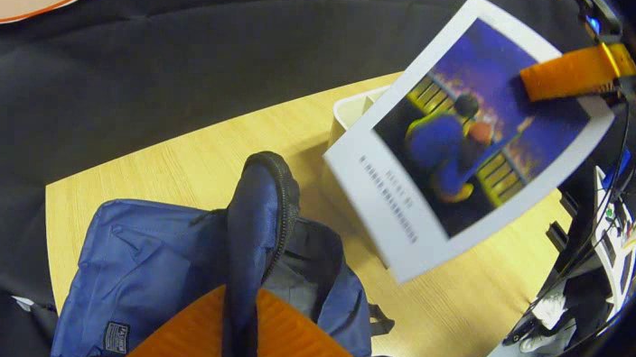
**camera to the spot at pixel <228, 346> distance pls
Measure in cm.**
8.1 centimetres

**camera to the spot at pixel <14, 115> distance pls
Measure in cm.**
25.5 centimetres

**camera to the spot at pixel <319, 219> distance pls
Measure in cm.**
51.6 centimetres

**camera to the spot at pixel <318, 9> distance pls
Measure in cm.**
47.5 centimetres

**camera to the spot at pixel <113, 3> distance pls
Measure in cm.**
24.6 centimetres

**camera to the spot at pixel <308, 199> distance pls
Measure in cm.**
54.0 centimetres

